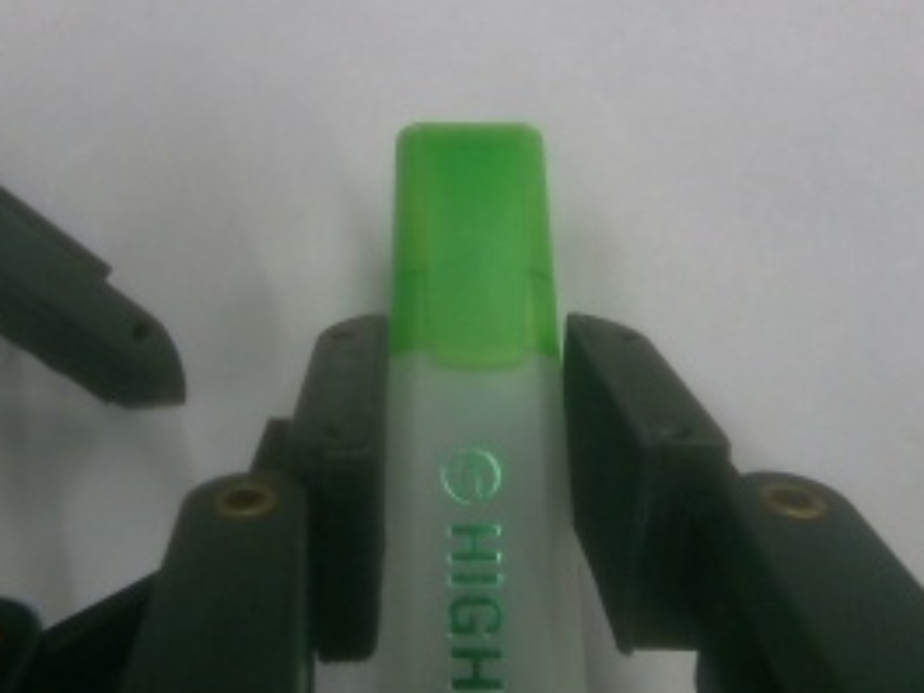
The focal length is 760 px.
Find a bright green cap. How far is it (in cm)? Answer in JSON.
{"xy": [474, 264], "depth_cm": 9.1}
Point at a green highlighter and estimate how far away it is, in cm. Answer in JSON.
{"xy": [477, 631], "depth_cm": 7.4}
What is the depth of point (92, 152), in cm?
16.6
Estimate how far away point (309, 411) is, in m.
0.08
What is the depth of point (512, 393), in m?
0.09
